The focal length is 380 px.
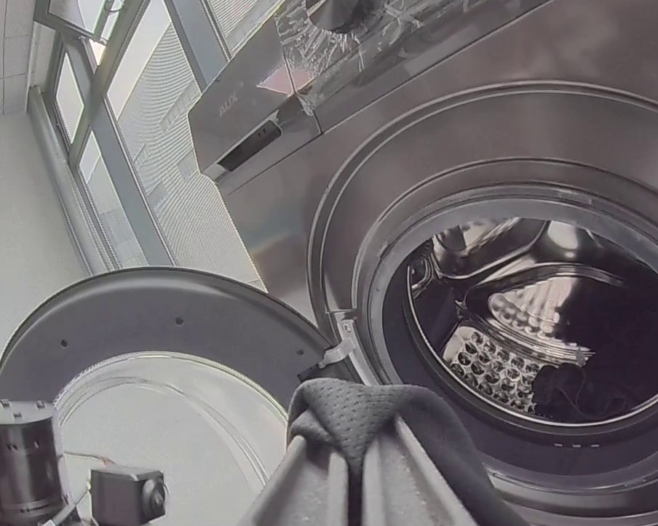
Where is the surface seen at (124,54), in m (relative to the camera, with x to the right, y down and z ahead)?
(-1.318, -1.258, 1.983)

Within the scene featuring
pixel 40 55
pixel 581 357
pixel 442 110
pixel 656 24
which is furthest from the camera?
pixel 40 55

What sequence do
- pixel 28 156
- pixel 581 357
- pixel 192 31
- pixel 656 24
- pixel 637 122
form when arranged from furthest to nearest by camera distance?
pixel 28 156 > pixel 192 31 > pixel 581 357 > pixel 637 122 > pixel 656 24

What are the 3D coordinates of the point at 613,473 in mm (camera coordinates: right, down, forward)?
(253, 204, 277)

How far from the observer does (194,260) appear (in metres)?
2.377

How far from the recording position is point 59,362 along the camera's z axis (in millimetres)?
350

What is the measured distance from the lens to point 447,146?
25.0 cm

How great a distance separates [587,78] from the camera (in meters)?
0.165

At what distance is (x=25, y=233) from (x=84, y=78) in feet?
5.283

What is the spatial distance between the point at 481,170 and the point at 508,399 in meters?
0.432

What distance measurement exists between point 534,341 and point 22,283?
386.2 centimetres

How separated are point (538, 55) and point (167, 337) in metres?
0.393

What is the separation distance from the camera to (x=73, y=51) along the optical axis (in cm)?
234.5

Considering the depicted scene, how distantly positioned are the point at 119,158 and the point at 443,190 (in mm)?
2786

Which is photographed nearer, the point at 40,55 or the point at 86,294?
the point at 86,294

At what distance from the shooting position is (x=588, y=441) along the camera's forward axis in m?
0.340

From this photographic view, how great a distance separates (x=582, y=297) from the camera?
0.511 m

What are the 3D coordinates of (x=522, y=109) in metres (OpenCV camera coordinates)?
(0.120, -0.091, 0.202)

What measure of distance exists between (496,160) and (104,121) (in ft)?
9.697

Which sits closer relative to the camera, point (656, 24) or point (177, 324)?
point (656, 24)

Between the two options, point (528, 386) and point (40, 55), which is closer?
point (528, 386)

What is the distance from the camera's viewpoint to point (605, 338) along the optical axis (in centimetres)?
49.4

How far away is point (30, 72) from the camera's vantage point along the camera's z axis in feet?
9.088
